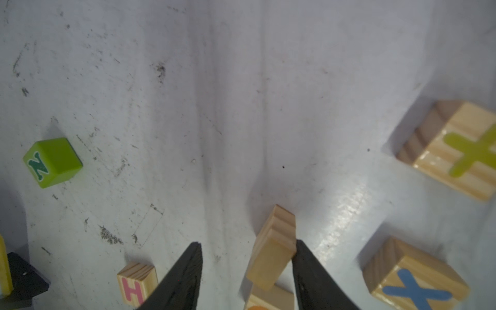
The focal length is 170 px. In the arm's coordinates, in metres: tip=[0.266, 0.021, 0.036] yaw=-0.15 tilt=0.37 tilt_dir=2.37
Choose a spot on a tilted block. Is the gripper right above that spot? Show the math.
Tilted block: pixel (273, 249)
Where the gripper would land: (257, 222)
Offset right in the image ≈ 0.015 m
Offset up in the image ≈ 0.007 m (measured in the arm's xy plane; from this camera angle, the point appears below the landing spot)
Image right, in the arm's axes = (cos(yaw), sin(yaw)) = (cos(-0.15), sin(-0.15)) = (0.989, -0.149)
Image up, in the arm's axes = (-sin(yaw), cos(yaw)) = (0.149, 0.989)
Move = offset right × image right + offset up × image up = 0.015 × (0.989, -0.149) + 0.007 × (0.149, 0.989) = (0.016, 0.005) m
New position = tip + move = (0.266, 0.021) + (0.016, 0.005) = (0.282, 0.026) m
Length of the move = √(0.016² + 0.005²) = 0.017 m
Lined up (within 0.02 m)? 0.017 < 0.02, so yes
